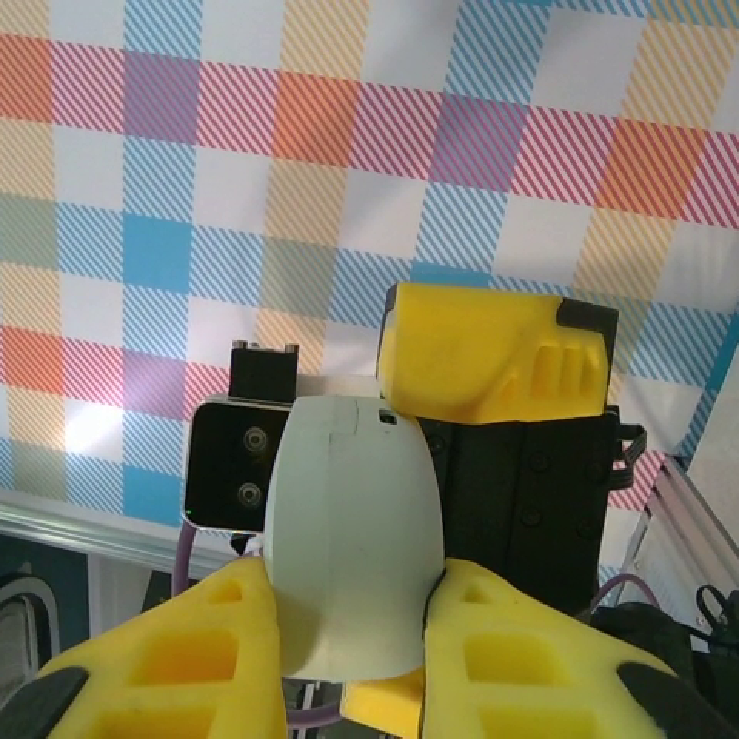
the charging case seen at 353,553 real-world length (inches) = 2
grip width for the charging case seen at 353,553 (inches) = 1
